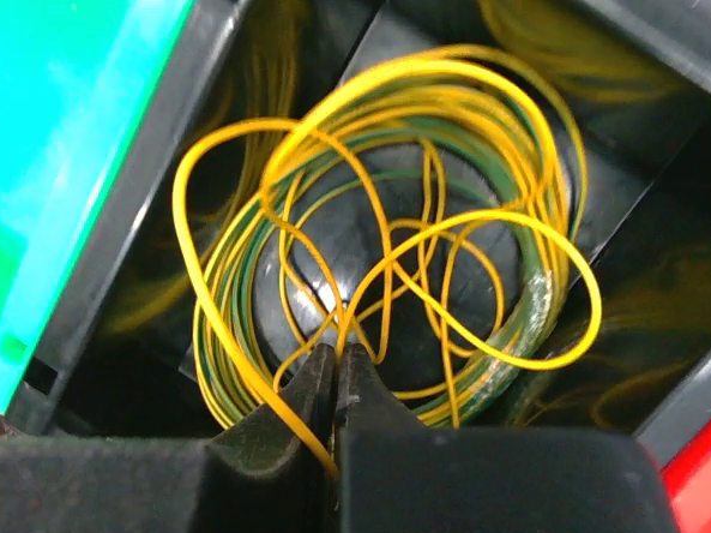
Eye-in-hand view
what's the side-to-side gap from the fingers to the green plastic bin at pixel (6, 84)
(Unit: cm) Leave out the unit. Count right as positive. -11.5
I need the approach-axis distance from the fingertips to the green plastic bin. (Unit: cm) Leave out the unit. 8.9
